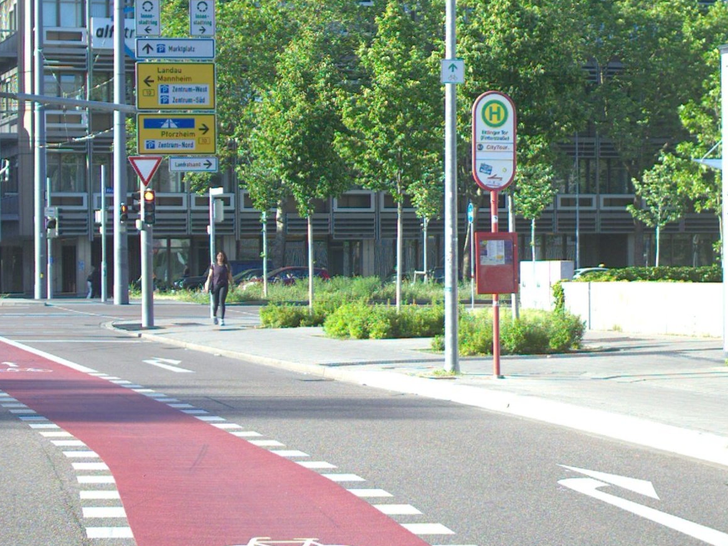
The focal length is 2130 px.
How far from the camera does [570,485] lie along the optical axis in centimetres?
1489

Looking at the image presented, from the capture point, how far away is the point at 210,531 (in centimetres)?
1199

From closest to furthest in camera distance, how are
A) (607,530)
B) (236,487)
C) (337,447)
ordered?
1. (607,530)
2. (236,487)
3. (337,447)

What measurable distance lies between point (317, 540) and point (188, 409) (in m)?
10.2

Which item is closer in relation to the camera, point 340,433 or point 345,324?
point 340,433

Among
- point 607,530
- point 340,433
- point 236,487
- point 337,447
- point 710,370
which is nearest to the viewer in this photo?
point 607,530

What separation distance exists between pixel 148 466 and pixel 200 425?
13.7 feet

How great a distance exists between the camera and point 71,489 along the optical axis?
14.2m

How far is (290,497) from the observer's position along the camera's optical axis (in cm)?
1392

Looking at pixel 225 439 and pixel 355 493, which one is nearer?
pixel 355 493

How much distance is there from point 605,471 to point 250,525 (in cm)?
425

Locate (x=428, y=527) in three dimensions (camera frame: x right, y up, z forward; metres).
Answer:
(0.38, -1.47, 12.40)

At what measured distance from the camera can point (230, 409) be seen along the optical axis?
21.9 meters

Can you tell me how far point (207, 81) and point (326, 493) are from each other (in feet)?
124

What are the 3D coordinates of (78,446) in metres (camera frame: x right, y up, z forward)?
(-2.33, -1.41, 17.40)

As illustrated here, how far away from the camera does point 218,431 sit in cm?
1914

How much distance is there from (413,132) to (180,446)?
2353 centimetres

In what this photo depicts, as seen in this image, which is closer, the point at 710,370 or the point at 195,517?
the point at 195,517

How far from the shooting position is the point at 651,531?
12235 mm

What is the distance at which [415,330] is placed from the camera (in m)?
39.9

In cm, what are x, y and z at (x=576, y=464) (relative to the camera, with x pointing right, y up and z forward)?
(164, -146, 1643)

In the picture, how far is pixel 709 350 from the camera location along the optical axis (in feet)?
105

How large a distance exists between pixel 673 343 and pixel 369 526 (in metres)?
22.4
